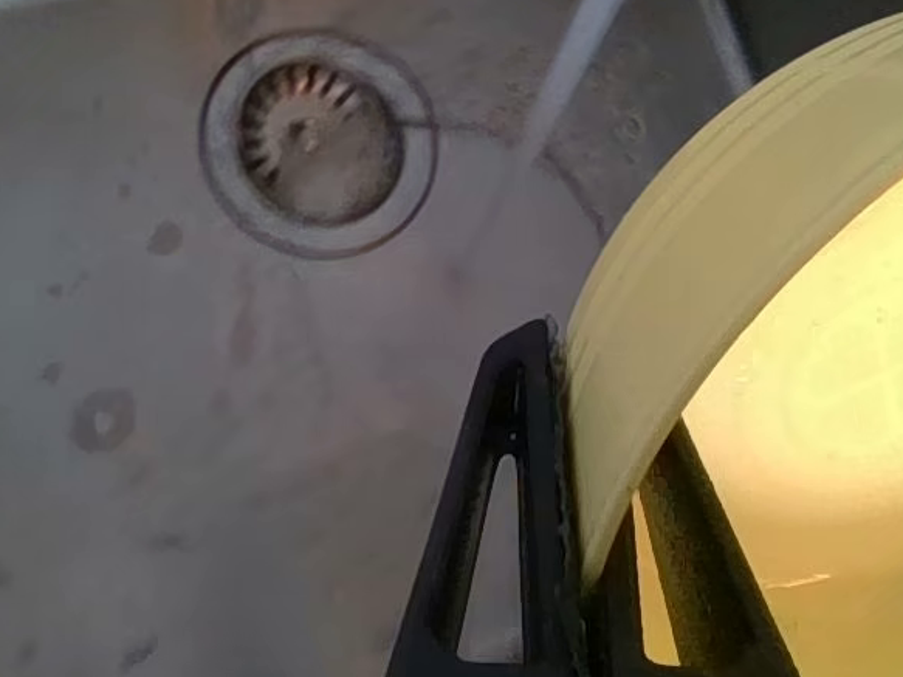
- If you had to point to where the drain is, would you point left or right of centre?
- left
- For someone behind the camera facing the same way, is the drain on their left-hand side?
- yes
